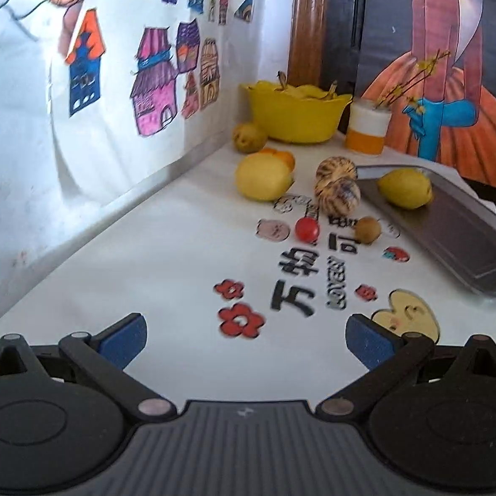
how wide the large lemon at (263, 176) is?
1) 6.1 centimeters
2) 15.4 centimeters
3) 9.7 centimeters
1
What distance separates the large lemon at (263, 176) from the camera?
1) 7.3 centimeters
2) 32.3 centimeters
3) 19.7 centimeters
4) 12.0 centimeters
2
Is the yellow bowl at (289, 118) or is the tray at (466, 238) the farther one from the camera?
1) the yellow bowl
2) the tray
1
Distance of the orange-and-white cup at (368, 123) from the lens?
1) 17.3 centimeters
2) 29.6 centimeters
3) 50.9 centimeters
3
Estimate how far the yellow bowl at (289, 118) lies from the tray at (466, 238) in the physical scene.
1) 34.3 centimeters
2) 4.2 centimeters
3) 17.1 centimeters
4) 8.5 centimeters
1
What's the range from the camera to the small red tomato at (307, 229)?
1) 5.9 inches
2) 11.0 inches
2
